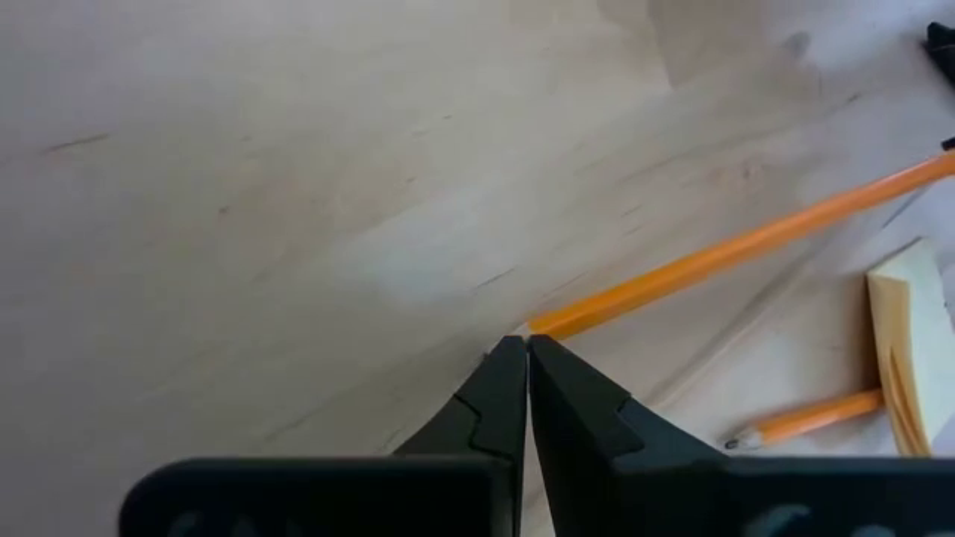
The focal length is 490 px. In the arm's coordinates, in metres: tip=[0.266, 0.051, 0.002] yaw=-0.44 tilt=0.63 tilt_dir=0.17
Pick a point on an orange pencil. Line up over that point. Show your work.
Orange pencil: at (545, 319)
Going straight down, the gripper lands at: (517, 355)
Error right in the picture ~ 0.007 m
Error up in the picture ~ 0.008 m
Picture right, in the arm's axes = (cos(yaw), sin(yaw)) = (cos(-0.44), sin(-0.44)) = (0.905, -0.426)
Picture up, in the arm's axes = (-sin(yaw), cos(yaw)) = (0.426, 0.905)
Move = error right * picture right + error up * picture up = 0.007 * (0.905, -0.426) + 0.008 * (0.426, 0.905) = (0.010, 0.004) m
Target = tip + move = (0.266, 0.051) + (0.010, 0.004) = (0.276, 0.055) m
Distance to move = sqrt(0.010**2 + 0.004**2) = 0.011 m
Lined up to begin with (within 0.02 m)? 0.011 < 0.02, so yes
